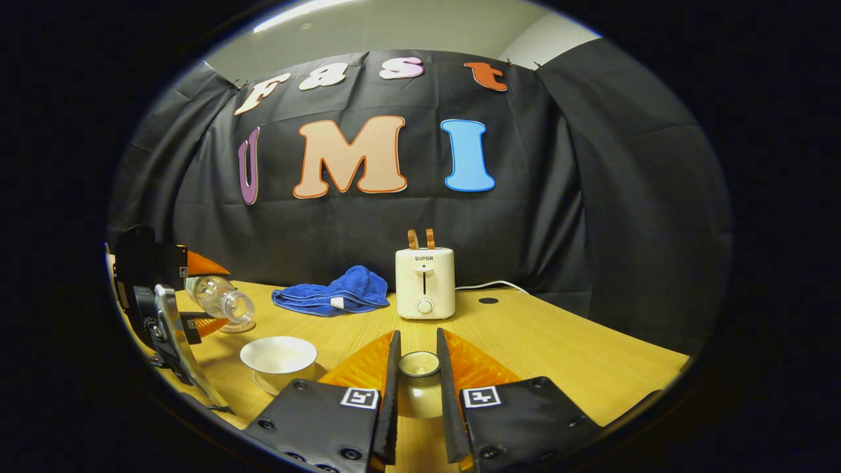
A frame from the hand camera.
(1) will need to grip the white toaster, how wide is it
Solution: About 13.1 cm.
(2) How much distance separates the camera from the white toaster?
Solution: About 44.1 cm.
